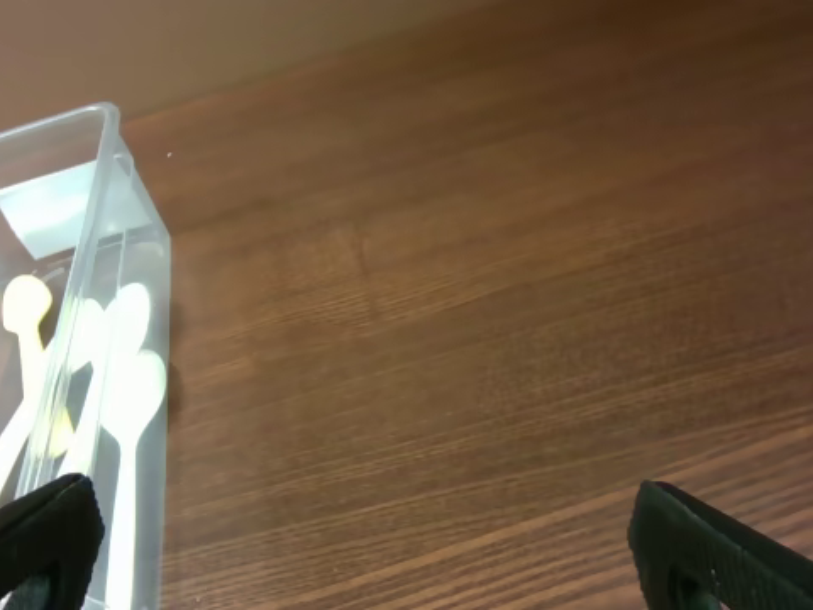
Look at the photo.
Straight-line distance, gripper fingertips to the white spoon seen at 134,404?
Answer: 22.5 centimetres, roughly.
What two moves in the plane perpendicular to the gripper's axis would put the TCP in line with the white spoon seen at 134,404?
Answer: Move the gripper 12.0 centimetres to the left and 9.5 centimetres down.
